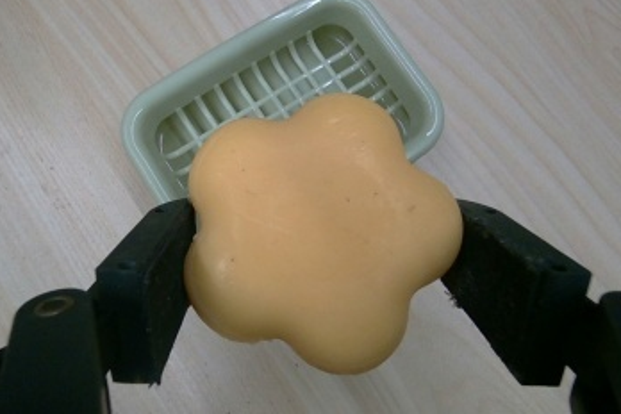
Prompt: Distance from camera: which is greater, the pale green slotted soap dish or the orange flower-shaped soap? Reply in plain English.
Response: The pale green slotted soap dish, by depth.

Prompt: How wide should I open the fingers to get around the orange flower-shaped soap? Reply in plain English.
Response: Roughly 0.06 metres.

